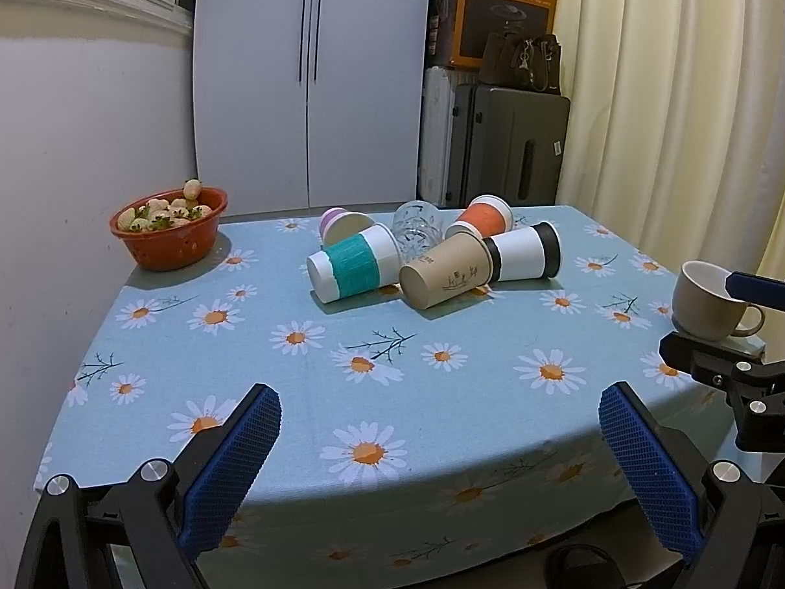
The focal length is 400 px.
On a mirror-reversed display of this view, which side of the beige ceramic mug at 705,312 would the tan cup at 457,265 show up on, left or right?
A: left
B: right
Answer: B
Cutting a strip off one side of this photo to lose the tan cup at 457,265 but keep the beige ceramic mug at 705,312, which side should I cut, right or left?
A: left
B: right
Answer: A
